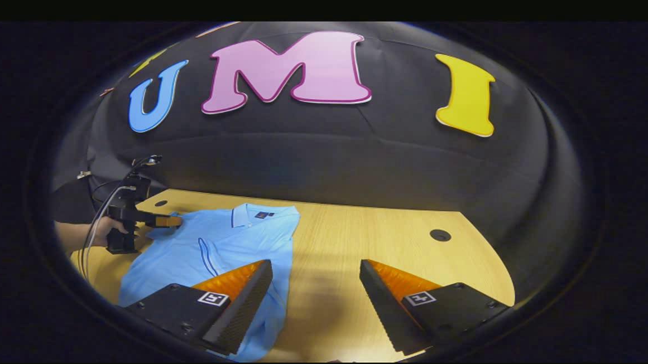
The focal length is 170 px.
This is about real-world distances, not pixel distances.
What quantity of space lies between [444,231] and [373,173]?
0.27 meters

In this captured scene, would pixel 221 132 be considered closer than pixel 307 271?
No

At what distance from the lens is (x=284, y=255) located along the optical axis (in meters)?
0.27

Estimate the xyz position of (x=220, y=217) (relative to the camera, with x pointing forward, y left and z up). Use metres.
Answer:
(0.366, 0.268, -0.095)

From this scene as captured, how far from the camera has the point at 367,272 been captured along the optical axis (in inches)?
4.53

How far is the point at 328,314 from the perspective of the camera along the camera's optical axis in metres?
0.15

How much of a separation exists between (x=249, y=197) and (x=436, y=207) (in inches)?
24.23

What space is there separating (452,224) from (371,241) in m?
0.29

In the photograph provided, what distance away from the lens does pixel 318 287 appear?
0.668ft

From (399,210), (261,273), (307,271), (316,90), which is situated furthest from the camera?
(399,210)

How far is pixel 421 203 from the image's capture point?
0.45 metres

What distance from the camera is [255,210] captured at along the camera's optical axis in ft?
1.36

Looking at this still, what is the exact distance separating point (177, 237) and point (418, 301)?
454mm

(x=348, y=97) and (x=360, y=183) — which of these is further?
(x=360, y=183)

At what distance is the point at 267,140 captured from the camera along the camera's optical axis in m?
0.38

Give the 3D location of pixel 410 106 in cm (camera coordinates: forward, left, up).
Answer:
(29.3, -19.0, 19.6)

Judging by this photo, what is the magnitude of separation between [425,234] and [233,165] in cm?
56.1

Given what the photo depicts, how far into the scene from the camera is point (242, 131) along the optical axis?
1.208 ft

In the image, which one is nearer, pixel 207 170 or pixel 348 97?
pixel 348 97

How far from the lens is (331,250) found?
0.960ft

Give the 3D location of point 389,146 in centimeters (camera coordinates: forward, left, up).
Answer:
(36.3, -15.1, 9.8)

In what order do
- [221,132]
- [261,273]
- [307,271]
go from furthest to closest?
[221,132], [307,271], [261,273]

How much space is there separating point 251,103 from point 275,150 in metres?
0.15
